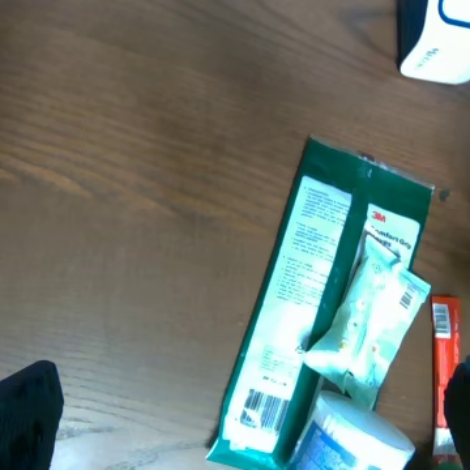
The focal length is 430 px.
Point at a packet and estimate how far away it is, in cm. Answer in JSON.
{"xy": [353, 354], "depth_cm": 35.2}
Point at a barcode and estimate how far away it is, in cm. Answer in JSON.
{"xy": [265, 406], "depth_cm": 36.0}
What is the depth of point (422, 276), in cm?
42.5
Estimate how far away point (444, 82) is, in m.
0.464
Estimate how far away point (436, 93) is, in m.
0.460
